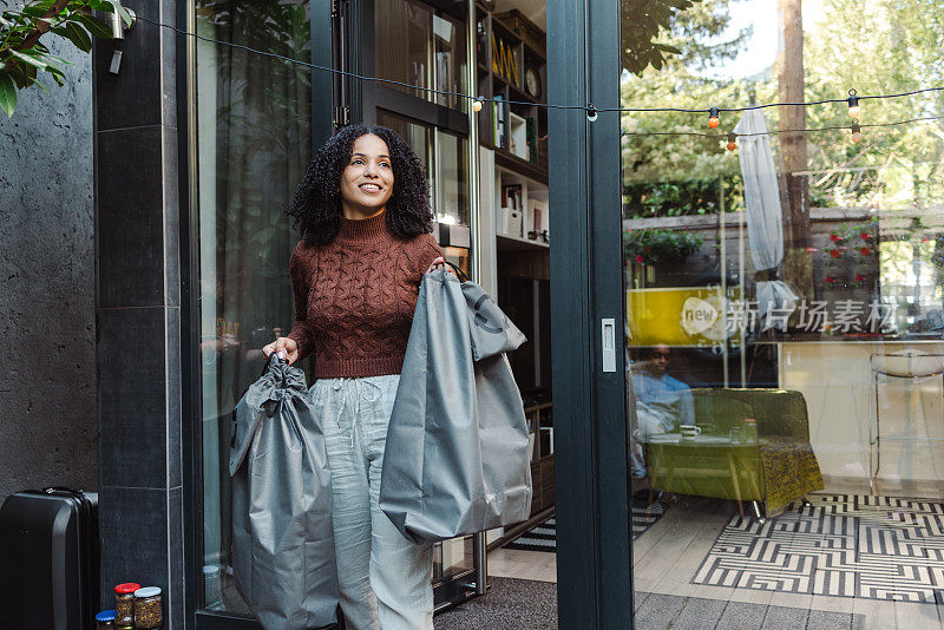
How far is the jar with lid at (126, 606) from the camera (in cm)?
250.0
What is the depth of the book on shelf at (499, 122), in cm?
424.2
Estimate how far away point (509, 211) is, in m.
4.43
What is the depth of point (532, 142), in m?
4.69
